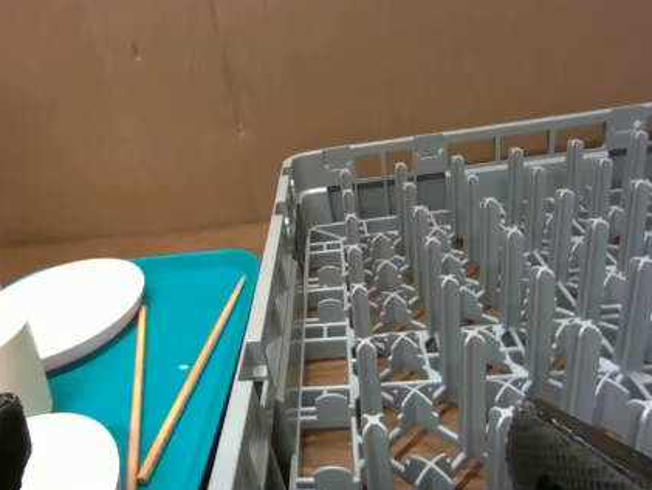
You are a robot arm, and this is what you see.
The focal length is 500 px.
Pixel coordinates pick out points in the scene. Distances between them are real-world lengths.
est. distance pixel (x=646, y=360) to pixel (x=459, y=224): 0.211 m
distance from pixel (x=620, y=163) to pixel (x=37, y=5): 0.647 m
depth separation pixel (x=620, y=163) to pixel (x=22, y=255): 0.124 m
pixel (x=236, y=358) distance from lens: 0.388 m
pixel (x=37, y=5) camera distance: 0.531 m
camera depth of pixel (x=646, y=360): 0.332 m
